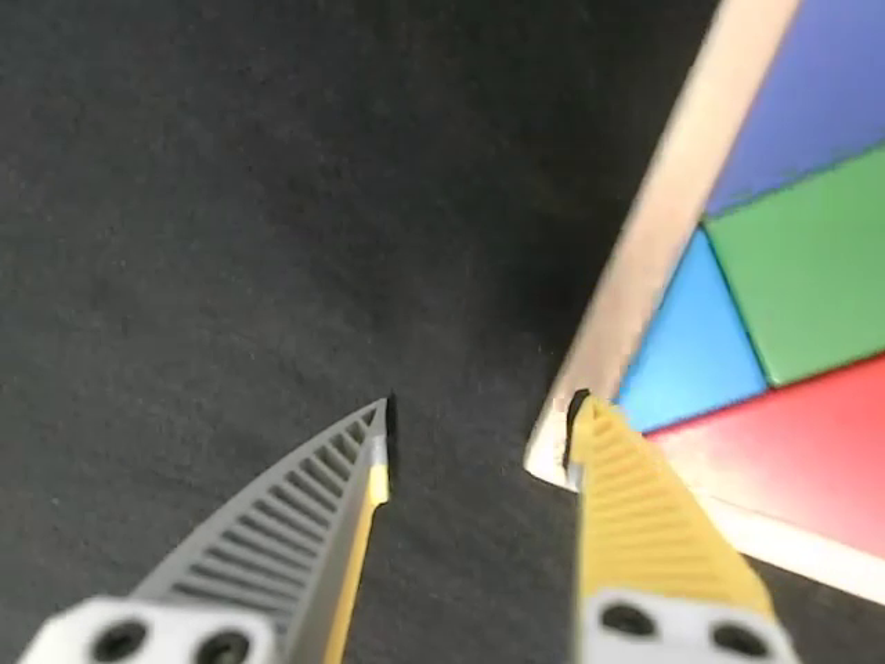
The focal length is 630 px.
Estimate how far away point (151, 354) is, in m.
0.149
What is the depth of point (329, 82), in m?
0.121
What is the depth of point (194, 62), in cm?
12.5
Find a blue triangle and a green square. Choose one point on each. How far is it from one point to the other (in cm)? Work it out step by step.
Blue triangle: at (696, 365), depth ≈ 12.3 cm
Green square: at (799, 252), depth ≈ 11.1 cm
Offset in the image plane ≈ 2.5 cm
Depth offset = 12.3 − 11.1 = 1.2 cm
Distance = √(offset in the image plane² + depth offset²) = √(2.5² + 1.2²) = 2.8 cm
